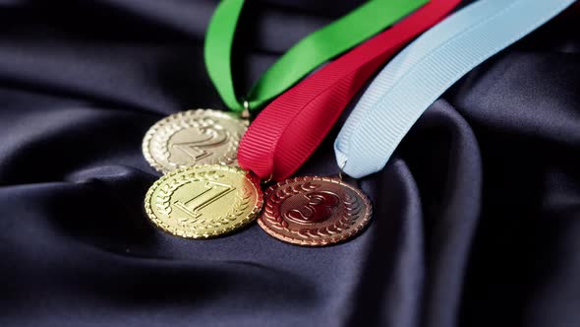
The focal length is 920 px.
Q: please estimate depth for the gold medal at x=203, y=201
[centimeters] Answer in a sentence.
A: In this image, the depth of the gold medal at x=203, y=201 is roughly 39.2 cm.
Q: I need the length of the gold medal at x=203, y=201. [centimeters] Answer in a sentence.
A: The actual length of the gold medal at x=203, y=201 is close to 5.0 cm.
